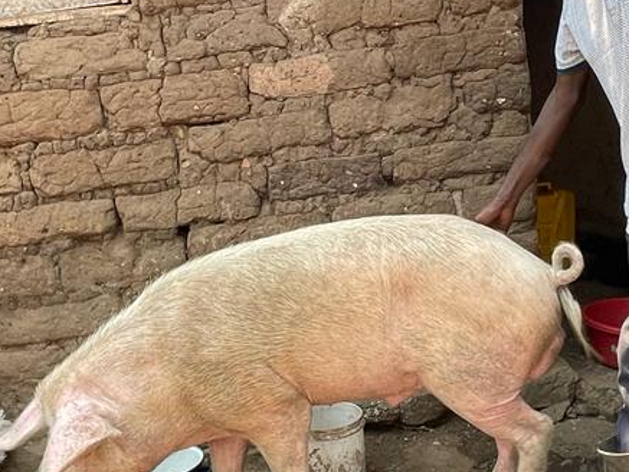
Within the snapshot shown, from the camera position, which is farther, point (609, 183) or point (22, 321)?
point (609, 183)

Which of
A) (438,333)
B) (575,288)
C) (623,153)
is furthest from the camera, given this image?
(575,288)

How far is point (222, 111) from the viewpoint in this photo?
4058 mm

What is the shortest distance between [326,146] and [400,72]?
0.48m

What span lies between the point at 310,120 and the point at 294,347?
1.31 meters

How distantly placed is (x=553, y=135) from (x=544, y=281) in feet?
1.71

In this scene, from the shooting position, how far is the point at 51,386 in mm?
3198

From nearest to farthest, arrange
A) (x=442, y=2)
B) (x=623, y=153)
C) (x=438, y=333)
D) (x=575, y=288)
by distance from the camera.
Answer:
(x=623, y=153)
(x=438, y=333)
(x=442, y=2)
(x=575, y=288)

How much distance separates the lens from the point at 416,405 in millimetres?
4212

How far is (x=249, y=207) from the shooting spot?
414cm

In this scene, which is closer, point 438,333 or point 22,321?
point 438,333

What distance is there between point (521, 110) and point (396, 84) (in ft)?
1.95

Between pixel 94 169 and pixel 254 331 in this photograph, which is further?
pixel 94 169

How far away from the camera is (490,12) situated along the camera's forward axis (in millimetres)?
3969

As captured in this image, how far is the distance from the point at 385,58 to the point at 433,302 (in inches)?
54.7

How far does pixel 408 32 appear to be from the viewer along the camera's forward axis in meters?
4.00

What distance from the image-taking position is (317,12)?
3981mm

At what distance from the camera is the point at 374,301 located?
3.12 m

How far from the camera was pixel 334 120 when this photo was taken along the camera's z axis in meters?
4.08

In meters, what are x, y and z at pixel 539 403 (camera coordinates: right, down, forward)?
(1.08, 0.80, 4.17)

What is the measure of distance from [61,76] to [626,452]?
2.86m

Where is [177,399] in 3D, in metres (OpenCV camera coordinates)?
(-0.47, 0.57, 3.11)

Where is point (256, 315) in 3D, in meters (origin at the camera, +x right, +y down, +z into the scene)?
(-0.20, 0.28, 3.14)
